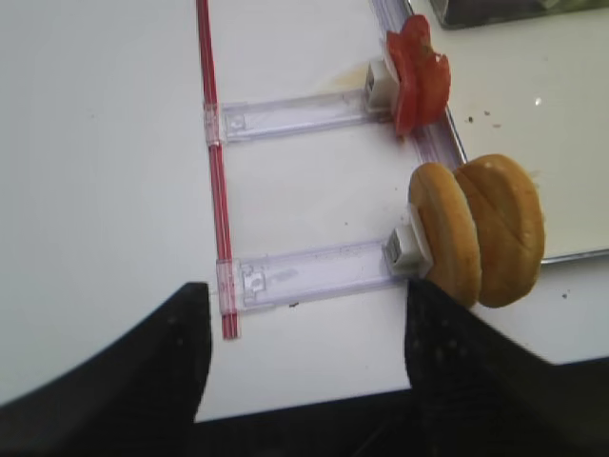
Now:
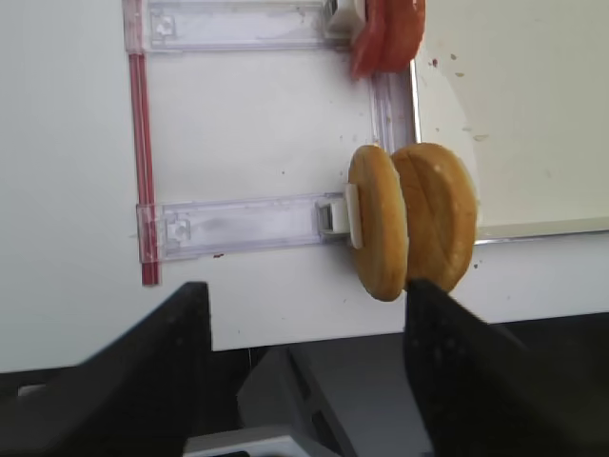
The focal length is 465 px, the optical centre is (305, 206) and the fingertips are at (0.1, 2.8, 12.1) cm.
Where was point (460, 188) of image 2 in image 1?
[515, 173]
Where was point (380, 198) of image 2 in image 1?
[438, 192]
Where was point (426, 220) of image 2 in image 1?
[490, 216]
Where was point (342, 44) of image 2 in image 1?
[383, 115]
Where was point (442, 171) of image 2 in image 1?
[494, 165]
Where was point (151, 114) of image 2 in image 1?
[228, 189]
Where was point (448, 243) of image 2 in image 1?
[516, 224]
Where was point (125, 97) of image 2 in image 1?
[206, 178]
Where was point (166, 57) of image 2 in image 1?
[239, 145]
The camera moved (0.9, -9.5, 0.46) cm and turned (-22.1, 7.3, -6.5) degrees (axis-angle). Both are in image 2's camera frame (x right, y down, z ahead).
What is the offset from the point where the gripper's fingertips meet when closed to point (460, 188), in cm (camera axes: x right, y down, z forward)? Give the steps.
In image 1: (515, 173)
Lens distortion: small
With the camera's turn undone = (515, 173) rotated by (22.1, -7.3, 6.5) degrees = (476, 8)
Parallax in y = 8 − 188 = -180 px
Pixels from centre = 8 − 206 = -198 px
Depth = (focal length × move down − pixels from centre × move ahead) ÷ parallax = (465 × (-9.5) − (-198) × 0.46) ÷ (-180) = (-4417.5 − (-91.08)) ÷ (-180) = -4326.42 ÷ (-180) = 24.0 cm
Right of the camera = (x − centre x) × depth ÷ focal length = (460 − 305) × 24.0 ÷ 465 = 8.0 cm
Down from the camera = (y − centre y) × depth ÷ focal length = (188 − 206) × 24.0 ÷ 465 = -0.9 cm
From the fingertips = (right, down, depth) − fingertips = (8.0, -0.9, 24.0) − (0.1, 2.8, 12.1) = (7.9, -3.7, 11.9) cm
Would the fingertips close on that exact spot? no
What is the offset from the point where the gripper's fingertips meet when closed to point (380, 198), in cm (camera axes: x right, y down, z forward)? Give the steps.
In image 1: (438, 192)
Lens distortion: small
With the camera's turn undone = (438, 192) rotated by (22.1, -7.3, 6.5) degrees = (395, 18)
Parallax in y = 18 − 198 = -180 px
Pixels from centre = 18 − 206 = -188 px
Depth = (focal length × move down − pixels from centre × move ahead) ÷ parallax = (465 × (-9.5) − (-188) × 0.46) ÷ (-180) = (-4417.5 − (-86.48)) ÷ (-180) = -4331.02 ÷ (-180) = 24.1 cm
Right of the camera = (x − centre x) × depth ÷ focal length = (380 − 305) × 24.1 ÷ 465 = 3.9 cm
Down from the camera = (y − centre y) × depth ÷ focal length = (198 − 206) × 24.1 ÷ 465 = -0.4 cm
From the fingertips = (right, down, depth) − fingertips = (3.9, -0.4, 24.1) − (0.1, 2.8, 12.1) = (3.8, -3.2, 12.0) cm
Would the fingertips close on that exact spot? no
